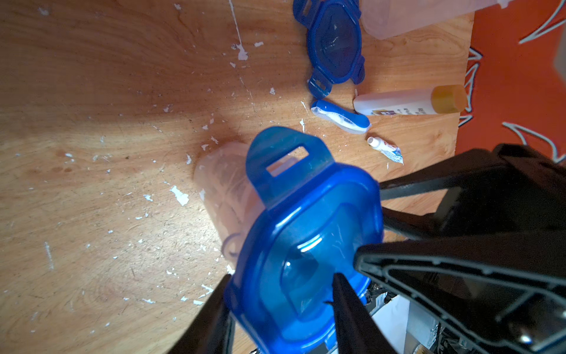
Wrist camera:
How far is it, along the gripper's heading, from the fingertips to the lid seen at x=331, y=19?
approximately 0.213 meters
Looking through the gripper camera, what's the vertical distance between the gripper's aim line and the lid seen at x=331, y=19?
0.131 meters up
Checking alignment with the lid seen at x=331, y=19: does the arm go left or right?
right
